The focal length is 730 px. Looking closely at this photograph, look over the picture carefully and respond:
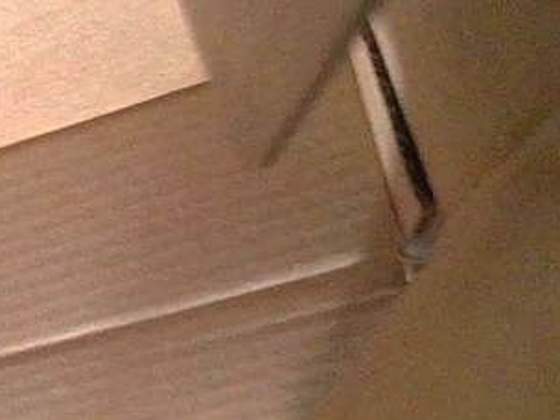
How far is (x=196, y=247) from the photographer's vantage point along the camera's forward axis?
16.3 cm

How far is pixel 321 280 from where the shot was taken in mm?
156

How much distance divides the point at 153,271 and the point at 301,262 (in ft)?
0.112

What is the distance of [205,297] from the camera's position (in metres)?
0.163

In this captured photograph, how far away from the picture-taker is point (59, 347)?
0.170 meters

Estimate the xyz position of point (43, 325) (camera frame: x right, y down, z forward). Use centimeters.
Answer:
(-5.7, 2.8, 17.1)

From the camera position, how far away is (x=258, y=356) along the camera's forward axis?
15.9 cm

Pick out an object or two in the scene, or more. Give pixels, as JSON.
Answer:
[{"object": "box", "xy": [102, 262]}]

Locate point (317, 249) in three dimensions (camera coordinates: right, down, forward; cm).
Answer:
(0.8, 0.8, 15.6)

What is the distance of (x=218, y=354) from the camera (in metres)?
0.162

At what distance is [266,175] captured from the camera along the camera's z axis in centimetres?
16.0

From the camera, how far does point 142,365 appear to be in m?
0.166
